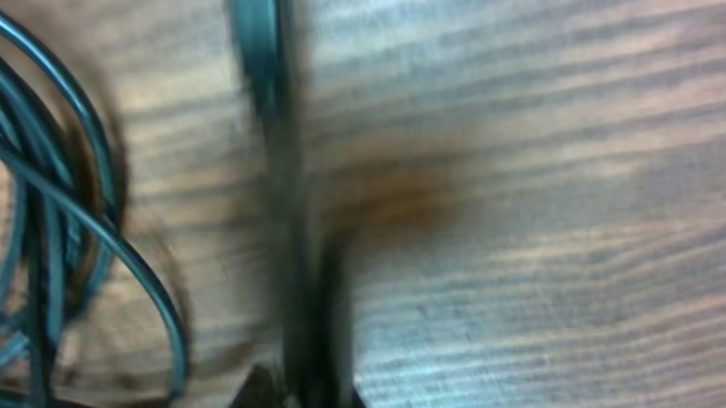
Query: How far are the spot at [573, 173] and the spot at [497, 207] from each other? I need it in centimeters.
Result: 1.9
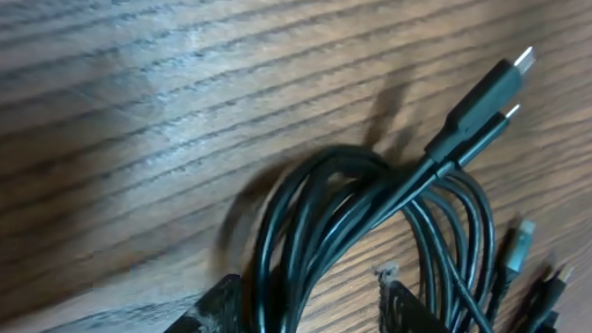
Query: How far are the spot at [564, 120] and the spot at [273, 118] from each other? I need it in centimeters.
Result: 18.2
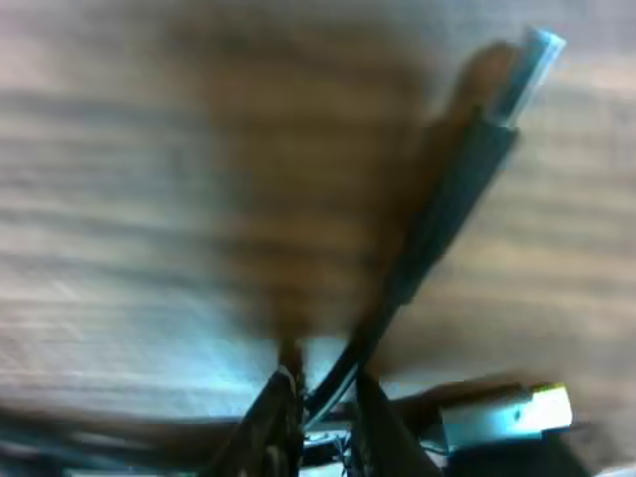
Query: How far are the spot at [231, 110] and the spot at [584, 163] from each other? I need it in centimeters.
Result: 6.5
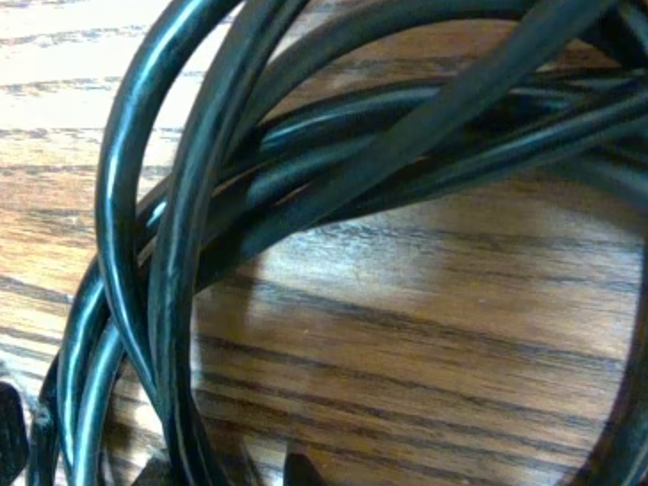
Query: How far are the spot at [554, 397] and the spot at [620, 285] from each other? I need it in centimeters.
Result: 1.8
